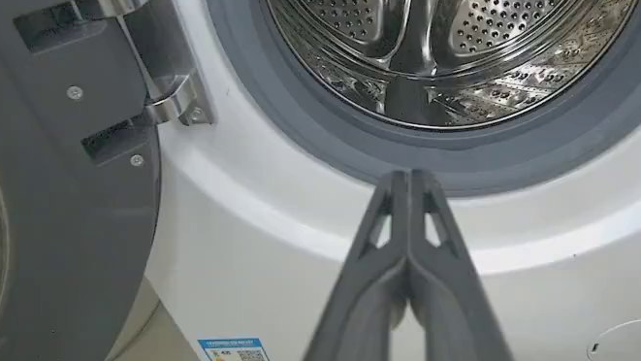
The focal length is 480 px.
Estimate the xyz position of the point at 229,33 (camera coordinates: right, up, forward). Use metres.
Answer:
(-0.061, 0.100, 0.335)

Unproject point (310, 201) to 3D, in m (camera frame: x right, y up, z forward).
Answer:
(-0.009, -0.018, 0.426)

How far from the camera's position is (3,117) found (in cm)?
27.7

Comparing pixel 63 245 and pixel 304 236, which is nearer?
pixel 63 245

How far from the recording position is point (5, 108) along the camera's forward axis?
27.6 centimetres

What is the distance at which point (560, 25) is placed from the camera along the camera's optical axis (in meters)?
0.607

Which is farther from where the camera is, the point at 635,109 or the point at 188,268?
the point at 188,268

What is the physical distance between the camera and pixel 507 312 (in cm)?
46.3

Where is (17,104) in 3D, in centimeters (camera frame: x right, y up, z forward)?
(-15.7, 4.1, 27.9)

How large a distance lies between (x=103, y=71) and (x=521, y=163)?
0.298 meters

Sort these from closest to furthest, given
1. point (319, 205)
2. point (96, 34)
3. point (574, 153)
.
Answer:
point (96, 34), point (574, 153), point (319, 205)

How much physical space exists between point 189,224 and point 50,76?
18.2cm

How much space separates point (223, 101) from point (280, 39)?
0.065 metres

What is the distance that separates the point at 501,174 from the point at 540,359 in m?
0.272

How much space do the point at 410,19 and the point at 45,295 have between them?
1.791 feet

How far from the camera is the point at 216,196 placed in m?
0.411

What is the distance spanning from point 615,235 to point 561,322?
0.436 ft

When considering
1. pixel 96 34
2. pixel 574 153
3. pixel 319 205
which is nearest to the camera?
pixel 96 34

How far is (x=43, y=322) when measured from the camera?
0.340m

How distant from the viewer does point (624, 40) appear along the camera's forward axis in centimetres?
34.0

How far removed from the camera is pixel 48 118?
0.291 meters

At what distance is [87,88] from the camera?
29.7 centimetres
